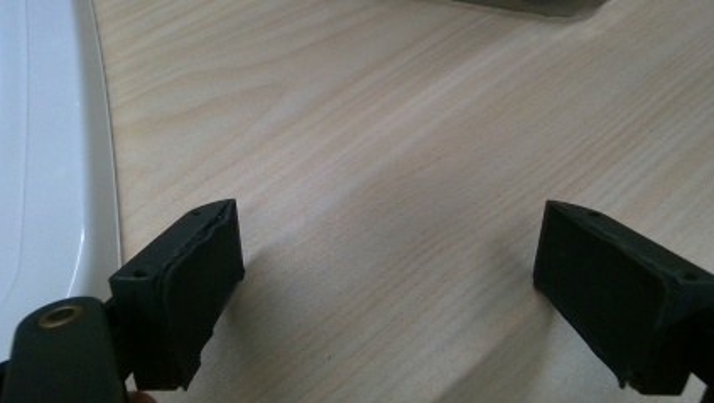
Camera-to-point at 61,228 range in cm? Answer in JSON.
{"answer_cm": 10.5}
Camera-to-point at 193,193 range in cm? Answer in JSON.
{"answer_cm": 11.8}
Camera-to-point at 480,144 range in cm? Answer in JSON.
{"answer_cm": 12.6}
